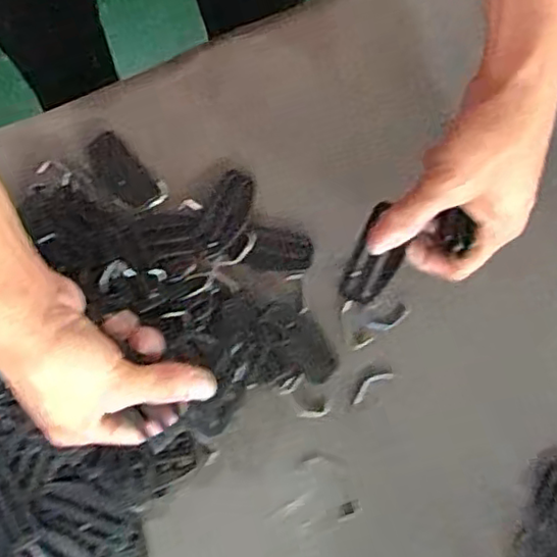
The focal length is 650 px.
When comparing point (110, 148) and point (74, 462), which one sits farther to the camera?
point (110, 148)

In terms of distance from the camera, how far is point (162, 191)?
0.439 meters

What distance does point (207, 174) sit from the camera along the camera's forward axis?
1.440 ft

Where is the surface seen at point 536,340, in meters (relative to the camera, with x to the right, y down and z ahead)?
(0.164, 0.037, 0.434)

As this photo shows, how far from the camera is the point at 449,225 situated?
35.5 centimetres

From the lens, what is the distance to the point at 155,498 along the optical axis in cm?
41.4

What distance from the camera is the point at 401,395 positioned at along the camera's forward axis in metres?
0.431

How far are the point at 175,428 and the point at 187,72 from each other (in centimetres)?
24.3

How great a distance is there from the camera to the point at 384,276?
363mm

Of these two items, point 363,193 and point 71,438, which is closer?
point 71,438

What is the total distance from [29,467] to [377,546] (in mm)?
214

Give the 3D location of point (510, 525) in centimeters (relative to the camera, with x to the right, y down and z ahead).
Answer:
(13.9, 14.7, 42.5)

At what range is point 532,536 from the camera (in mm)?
423

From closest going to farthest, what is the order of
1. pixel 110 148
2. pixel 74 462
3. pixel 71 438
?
pixel 71 438 → pixel 74 462 → pixel 110 148

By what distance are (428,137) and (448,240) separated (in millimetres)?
122

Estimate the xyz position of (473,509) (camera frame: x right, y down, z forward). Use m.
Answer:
(0.118, 0.138, 0.425)

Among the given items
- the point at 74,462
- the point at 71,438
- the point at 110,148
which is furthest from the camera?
the point at 110,148

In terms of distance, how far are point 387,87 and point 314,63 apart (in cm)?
5.5

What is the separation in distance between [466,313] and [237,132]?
194mm

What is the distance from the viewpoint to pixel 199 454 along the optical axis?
0.420 m

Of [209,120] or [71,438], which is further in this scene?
[209,120]

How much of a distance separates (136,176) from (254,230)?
0.091m

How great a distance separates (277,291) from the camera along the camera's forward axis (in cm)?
43.2
